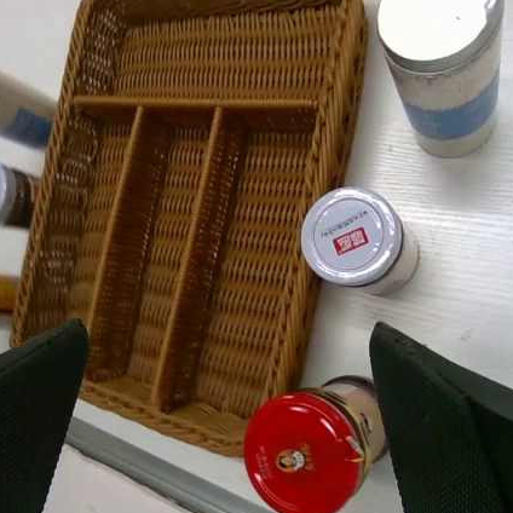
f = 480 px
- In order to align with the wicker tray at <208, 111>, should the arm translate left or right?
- left
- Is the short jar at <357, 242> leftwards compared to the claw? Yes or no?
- no
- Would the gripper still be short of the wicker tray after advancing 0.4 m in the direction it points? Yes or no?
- no
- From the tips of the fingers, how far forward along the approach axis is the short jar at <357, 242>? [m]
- ~0.117 m
